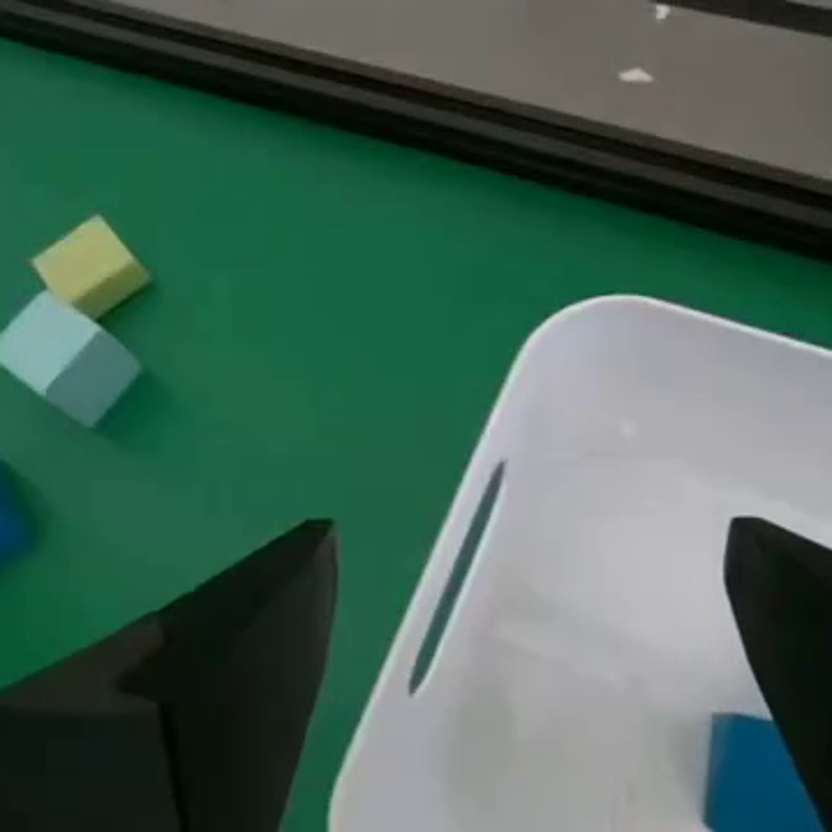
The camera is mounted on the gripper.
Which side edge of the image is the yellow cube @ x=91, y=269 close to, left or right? Left
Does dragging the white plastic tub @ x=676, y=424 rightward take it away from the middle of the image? Yes
